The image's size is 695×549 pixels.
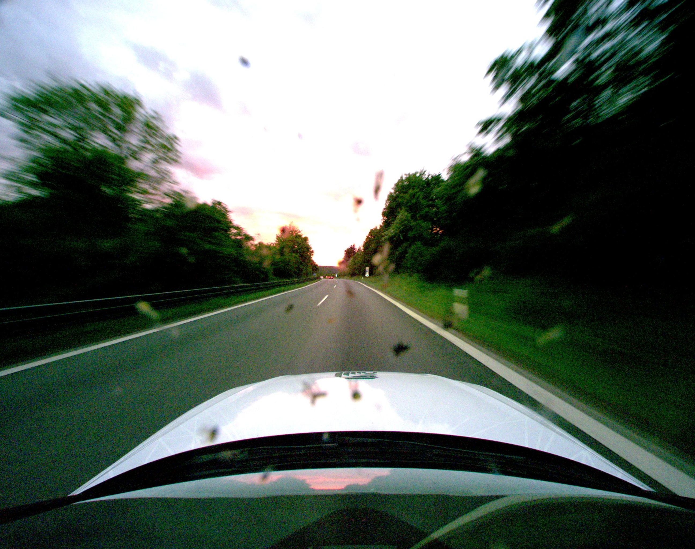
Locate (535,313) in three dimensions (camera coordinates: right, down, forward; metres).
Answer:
(4.58, 1.00, 6.52)

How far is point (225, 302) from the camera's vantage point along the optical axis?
12.9m

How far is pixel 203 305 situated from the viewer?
11.2 meters

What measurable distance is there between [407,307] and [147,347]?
9.02 meters

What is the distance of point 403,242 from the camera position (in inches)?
1454

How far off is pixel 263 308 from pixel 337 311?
3.74 metres

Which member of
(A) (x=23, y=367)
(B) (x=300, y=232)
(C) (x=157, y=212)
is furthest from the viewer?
(B) (x=300, y=232)

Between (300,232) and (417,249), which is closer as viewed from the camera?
(417,249)

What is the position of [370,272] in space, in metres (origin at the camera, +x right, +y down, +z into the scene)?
(5.01, -0.09, 72.54)

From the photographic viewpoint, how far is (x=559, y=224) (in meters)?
6.80

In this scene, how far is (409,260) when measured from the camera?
2958 cm

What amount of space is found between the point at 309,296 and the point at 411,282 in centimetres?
890

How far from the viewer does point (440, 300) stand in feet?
34.2

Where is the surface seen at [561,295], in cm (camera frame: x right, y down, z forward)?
(566, 60, 703)

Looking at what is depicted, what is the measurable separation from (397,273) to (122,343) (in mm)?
31658

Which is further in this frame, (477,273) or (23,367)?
(477,273)

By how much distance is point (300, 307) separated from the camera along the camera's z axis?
12.3 m

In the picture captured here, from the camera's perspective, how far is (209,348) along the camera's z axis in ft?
18.1

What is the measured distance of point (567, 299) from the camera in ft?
19.1

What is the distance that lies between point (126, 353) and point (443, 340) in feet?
21.7

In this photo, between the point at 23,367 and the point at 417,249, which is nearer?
the point at 23,367

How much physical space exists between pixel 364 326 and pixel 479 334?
118 inches

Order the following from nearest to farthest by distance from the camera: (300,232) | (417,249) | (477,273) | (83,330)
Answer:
(83,330), (477,273), (417,249), (300,232)
